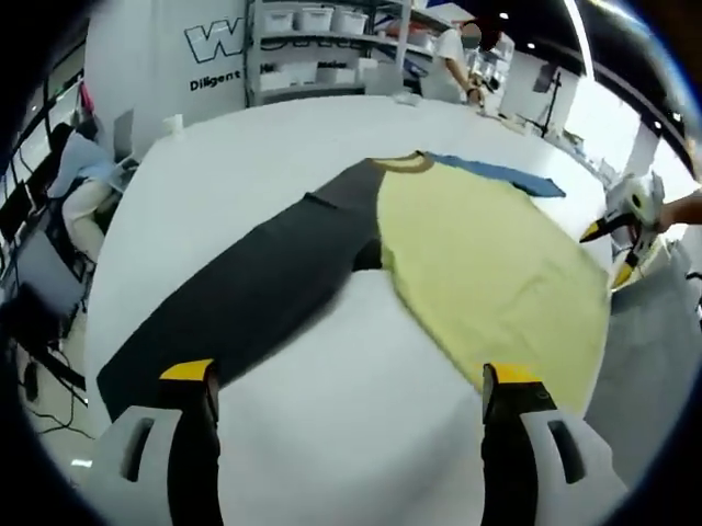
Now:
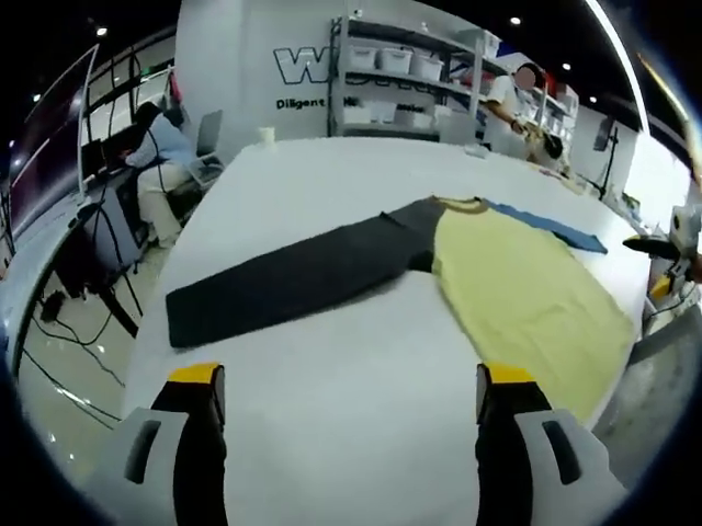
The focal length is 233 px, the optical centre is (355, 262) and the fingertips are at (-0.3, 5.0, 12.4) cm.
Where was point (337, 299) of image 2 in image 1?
[282, 333]
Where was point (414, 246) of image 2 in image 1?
[353, 232]
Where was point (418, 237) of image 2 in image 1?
[357, 218]
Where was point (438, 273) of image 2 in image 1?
[390, 269]
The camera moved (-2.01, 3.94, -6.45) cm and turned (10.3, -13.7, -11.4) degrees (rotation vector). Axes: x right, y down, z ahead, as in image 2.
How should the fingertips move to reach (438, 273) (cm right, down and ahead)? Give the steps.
In image 1: (390, 269)
Lens distortion: small
Corrected for the turn = (390, 269) rotated by (-10.3, 13.7, 11.4) degrees = (445, 327)
Parallax in y = 327 - 273 = 54 px
Pixels from centre = 327 - 262 = 65 px
Depth = (focal length * move down - pixels from centre * move ahead) / parallax = (233 * 3.94 - 65 * (-6.45)) / 54 = (918.02 - (-419.25)) / 54 = 1337.27 / 54 = 24.8 cm
Right of the camera ≈ 9.2 cm
Down from the camera ≈ 1.2 cm
From the fingertips = (right, down, depth) - fingertips = (9.2, 1.2, 24.8) - (-0.3, 5.0, 12.4) = (9.5, -3.8, 12.4) cm
Between the fingers? no
